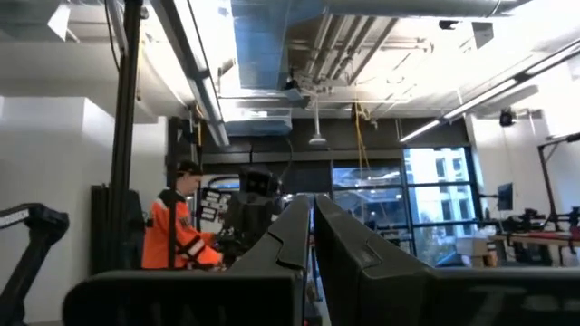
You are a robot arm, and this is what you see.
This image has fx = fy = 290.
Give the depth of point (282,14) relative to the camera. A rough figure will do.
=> Approximately 2.3 metres
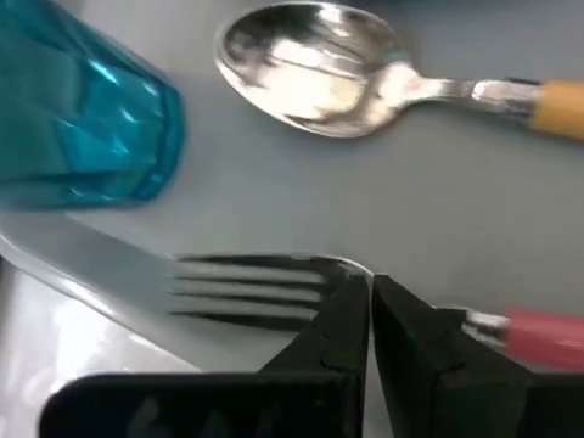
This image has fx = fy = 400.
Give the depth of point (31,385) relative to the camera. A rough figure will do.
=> Approximately 0.2 metres
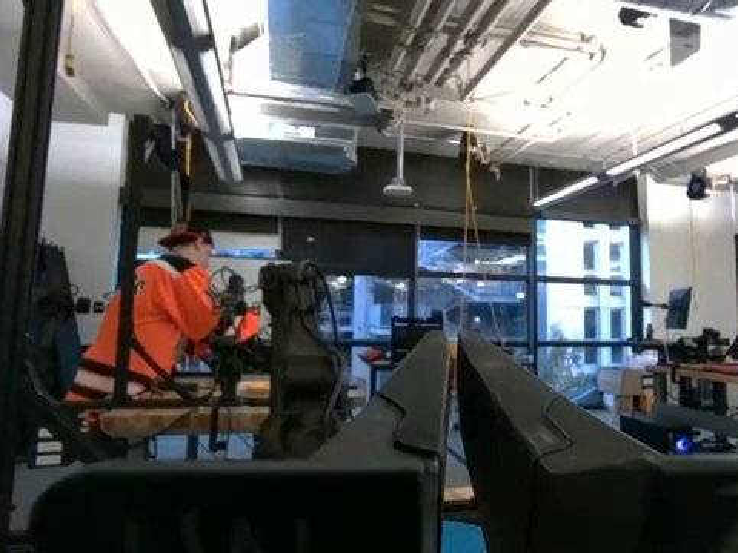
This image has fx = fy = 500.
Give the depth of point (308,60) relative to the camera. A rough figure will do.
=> Approximately 3.1 metres
